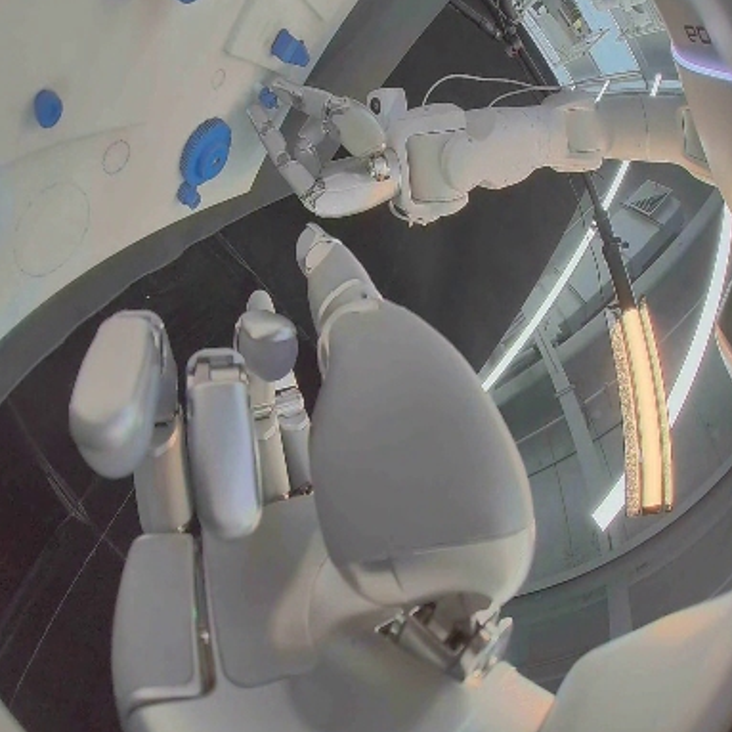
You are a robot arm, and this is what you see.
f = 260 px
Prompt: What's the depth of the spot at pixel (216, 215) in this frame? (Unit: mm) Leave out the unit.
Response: 314

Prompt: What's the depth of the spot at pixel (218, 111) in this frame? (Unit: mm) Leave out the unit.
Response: 168

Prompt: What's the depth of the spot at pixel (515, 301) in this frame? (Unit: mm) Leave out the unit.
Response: 1033

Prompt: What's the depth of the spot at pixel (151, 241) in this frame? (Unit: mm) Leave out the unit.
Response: 206

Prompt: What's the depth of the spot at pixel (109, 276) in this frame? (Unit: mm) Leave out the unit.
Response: 167

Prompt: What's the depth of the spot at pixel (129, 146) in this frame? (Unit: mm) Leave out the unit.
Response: 105

